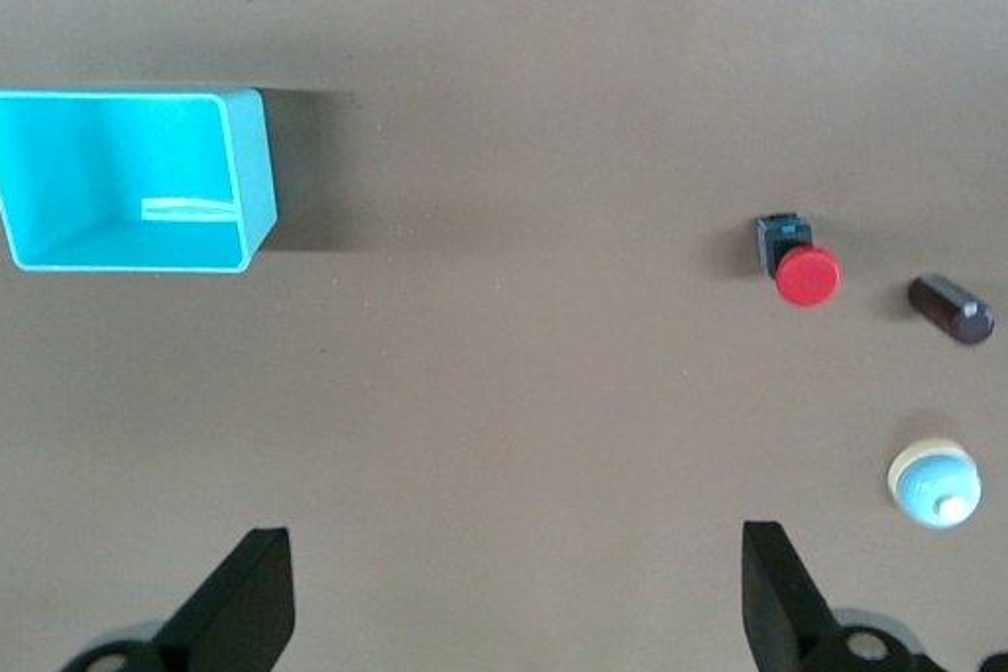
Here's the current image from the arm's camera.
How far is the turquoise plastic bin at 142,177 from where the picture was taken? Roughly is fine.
0.51 m
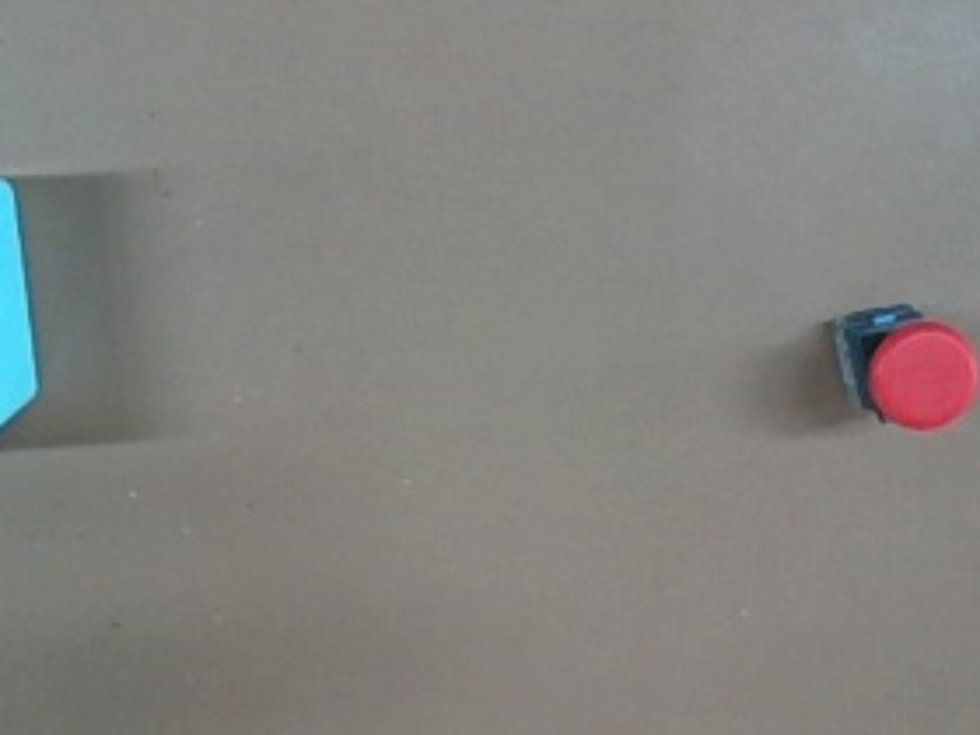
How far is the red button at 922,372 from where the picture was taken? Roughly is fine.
0.48 m
